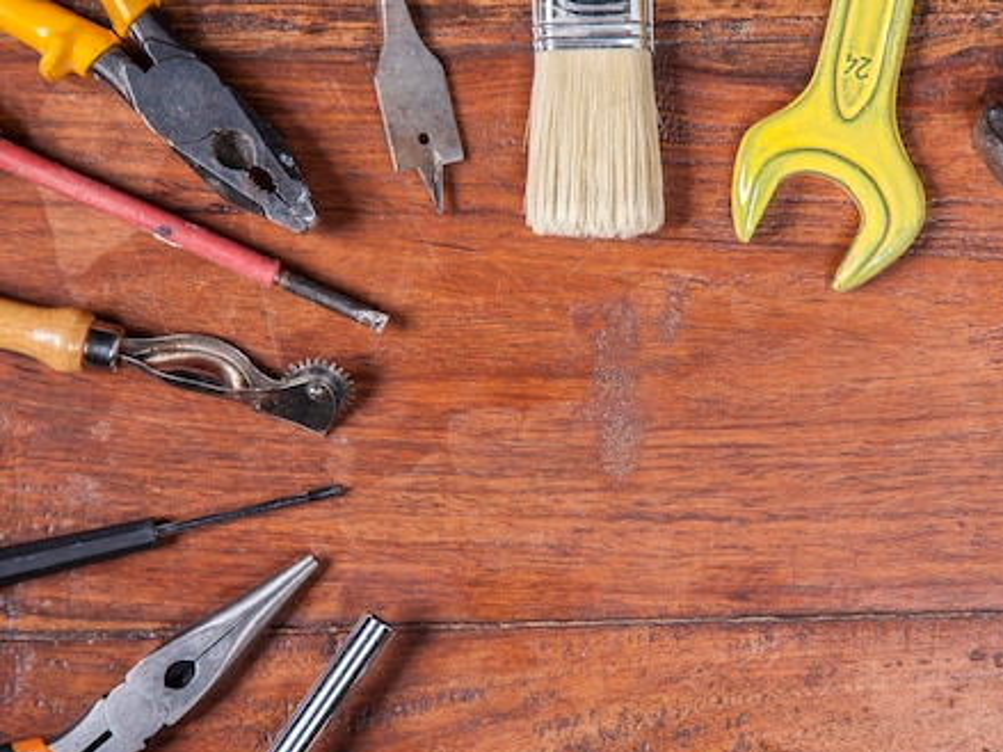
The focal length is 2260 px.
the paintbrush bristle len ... 0.05 metres
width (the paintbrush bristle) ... 0.03 metres
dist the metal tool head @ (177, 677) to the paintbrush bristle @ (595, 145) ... 0.17 metres
